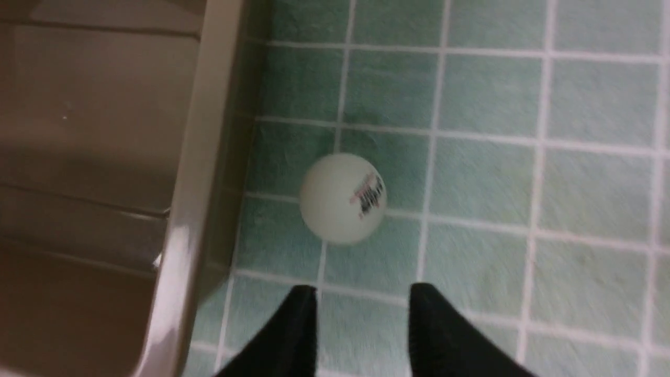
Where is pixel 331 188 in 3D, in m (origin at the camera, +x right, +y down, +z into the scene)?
(-0.006, -0.004, 0.201)

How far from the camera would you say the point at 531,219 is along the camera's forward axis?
0.214 m

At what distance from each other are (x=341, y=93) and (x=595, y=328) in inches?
6.26

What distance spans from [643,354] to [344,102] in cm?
17.4

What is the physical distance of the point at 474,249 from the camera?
8.62 inches

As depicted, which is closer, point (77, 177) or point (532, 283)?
point (532, 283)

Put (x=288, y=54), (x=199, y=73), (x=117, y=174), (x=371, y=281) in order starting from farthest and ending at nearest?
(x=117, y=174), (x=288, y=54), (x=371, y=281), (x=199, y=73)

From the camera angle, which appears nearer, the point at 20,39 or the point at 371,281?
the point at 371,281

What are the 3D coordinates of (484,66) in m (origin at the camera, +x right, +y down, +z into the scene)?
(0.066, -0.062, 0.226)

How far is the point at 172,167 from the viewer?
0.262 meters

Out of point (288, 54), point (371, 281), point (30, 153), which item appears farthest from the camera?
point (30, 153)

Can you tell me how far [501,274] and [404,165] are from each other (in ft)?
0.220

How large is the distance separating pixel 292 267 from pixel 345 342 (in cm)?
4.5

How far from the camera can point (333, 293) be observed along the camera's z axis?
0.767 ft

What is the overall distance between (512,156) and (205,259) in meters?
0.144

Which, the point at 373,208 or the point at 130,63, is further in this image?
the point at 130,63

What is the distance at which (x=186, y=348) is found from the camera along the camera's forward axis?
151 millimetres

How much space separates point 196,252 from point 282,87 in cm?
12.6

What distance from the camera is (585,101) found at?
0.213 m

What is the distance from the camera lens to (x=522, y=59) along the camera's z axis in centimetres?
22.2

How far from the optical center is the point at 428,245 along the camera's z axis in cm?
22.4

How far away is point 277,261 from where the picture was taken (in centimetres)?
24.2

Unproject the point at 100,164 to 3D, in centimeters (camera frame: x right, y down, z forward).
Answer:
(-14.2, -1.9, 27.7)
